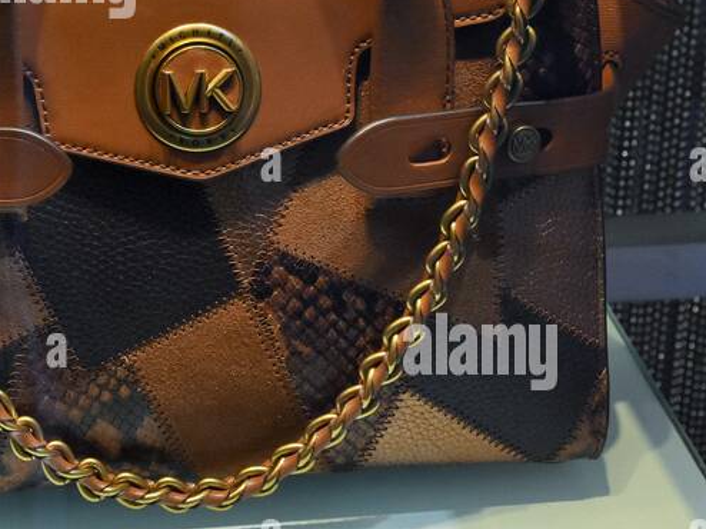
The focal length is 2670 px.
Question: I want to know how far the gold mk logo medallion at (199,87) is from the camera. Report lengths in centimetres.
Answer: It's 91.1 centimetres away.

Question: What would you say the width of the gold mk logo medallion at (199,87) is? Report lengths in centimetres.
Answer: 4.4 centimetres or so.

